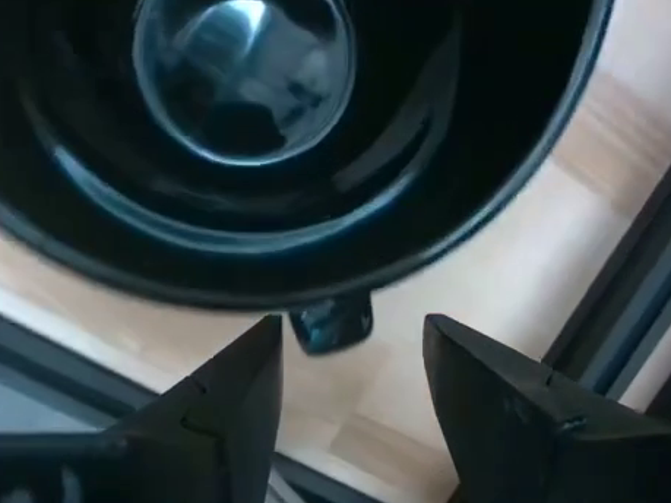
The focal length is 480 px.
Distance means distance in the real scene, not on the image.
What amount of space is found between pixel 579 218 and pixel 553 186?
0.017 metres

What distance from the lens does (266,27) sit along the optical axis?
0.142 metres

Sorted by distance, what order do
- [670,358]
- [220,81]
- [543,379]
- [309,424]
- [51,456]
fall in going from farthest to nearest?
[670,358] → [309,424] → [220,81] → [543,379] → [51,456]

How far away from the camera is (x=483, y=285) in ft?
0.592

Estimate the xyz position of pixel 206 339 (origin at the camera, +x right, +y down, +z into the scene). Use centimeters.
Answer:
(-4.4, 3.0, 16.1)

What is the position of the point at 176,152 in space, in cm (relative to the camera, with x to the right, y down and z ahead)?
(-4.5, -2.8, 13.2)

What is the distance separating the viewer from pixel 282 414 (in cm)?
17.2

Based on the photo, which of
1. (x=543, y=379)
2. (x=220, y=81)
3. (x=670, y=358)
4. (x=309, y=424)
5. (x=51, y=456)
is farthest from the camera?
(x=670, y=358)

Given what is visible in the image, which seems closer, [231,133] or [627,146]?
[231,133]

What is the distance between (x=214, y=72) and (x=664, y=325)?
0.186 metres

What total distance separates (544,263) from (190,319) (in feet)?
0.434

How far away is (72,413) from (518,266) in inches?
6.55

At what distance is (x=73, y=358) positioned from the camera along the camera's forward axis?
0.151m

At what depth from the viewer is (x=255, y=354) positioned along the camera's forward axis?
0.267 feet

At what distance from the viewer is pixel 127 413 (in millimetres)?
158

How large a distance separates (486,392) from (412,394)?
0.354 ft

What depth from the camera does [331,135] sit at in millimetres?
147

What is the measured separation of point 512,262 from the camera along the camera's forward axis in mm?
181

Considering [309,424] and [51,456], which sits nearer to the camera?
[51,456]

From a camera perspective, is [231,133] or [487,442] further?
[231,133]

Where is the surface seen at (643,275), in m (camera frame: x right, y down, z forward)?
(0.114, 0.009, 0.181)

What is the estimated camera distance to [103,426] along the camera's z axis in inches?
6.12

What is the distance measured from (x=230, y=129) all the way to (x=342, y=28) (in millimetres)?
46
